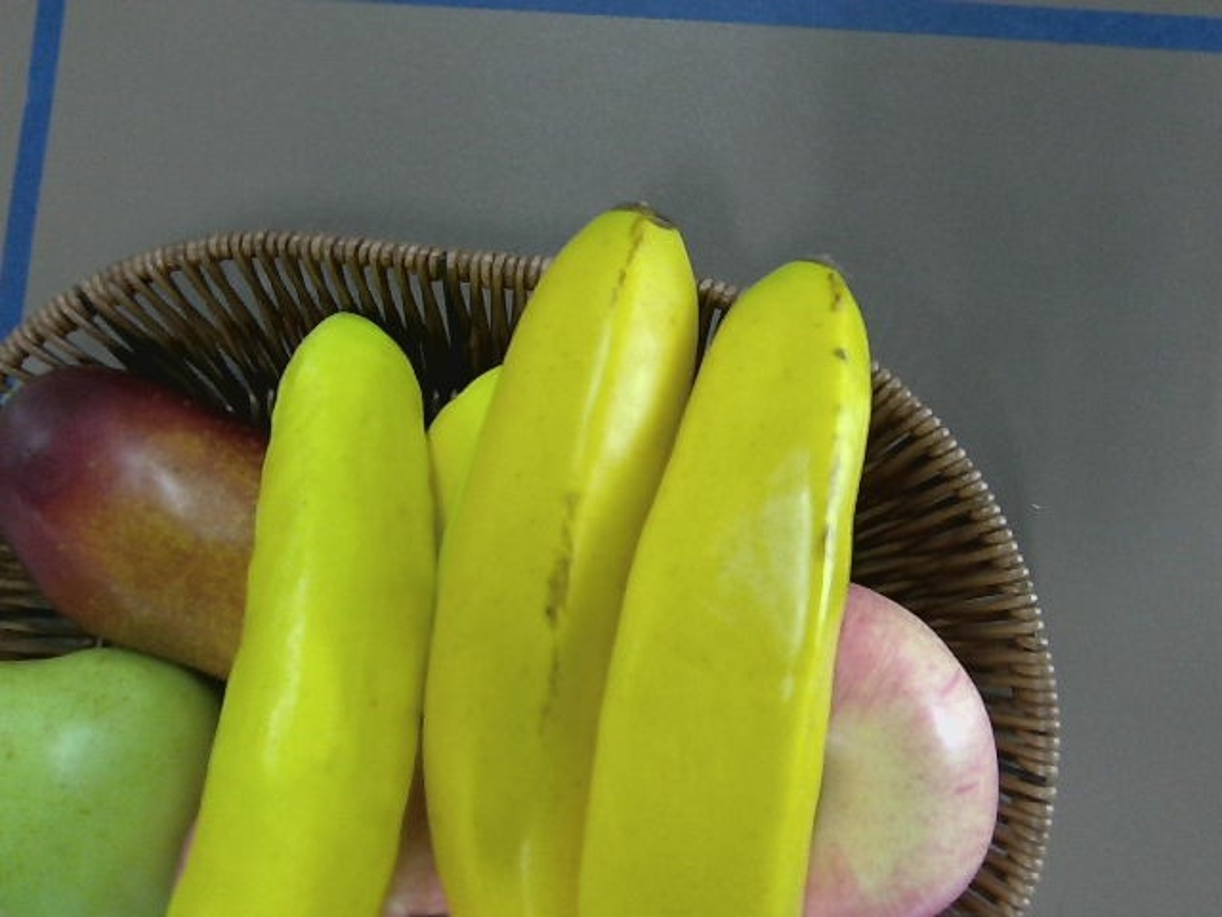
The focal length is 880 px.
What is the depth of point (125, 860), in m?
0.203
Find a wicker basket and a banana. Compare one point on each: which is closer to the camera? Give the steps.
Wicker basket: pixel (205, 316), depth ≈ 25.5 cm
Banana: pixel (718, 679), depth ≈ 14.4 cm
Compare the depths: 14.4 < 25.5
Answer: banana
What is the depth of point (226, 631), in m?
0.214
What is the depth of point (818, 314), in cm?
16.9
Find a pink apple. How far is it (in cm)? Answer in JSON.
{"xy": [905, 820], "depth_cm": 17.1}
